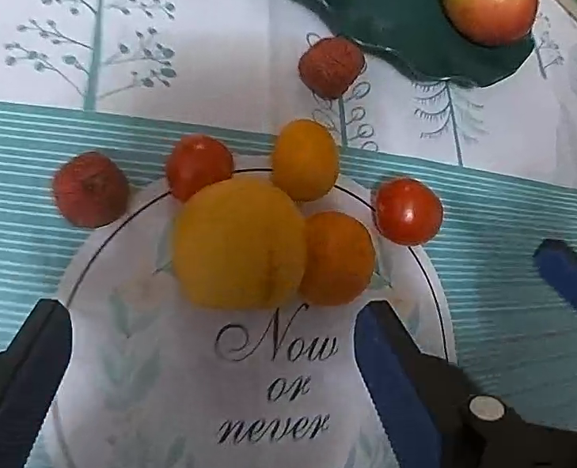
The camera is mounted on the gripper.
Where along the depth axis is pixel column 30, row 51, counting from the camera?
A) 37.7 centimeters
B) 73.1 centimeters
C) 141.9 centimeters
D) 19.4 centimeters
D)
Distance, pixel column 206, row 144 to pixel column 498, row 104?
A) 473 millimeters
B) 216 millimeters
B)
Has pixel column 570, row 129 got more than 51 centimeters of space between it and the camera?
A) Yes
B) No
B)
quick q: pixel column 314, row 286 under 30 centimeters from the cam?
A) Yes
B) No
A)
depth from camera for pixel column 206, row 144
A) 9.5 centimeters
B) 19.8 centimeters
B)
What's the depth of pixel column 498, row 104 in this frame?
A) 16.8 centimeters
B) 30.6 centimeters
B)
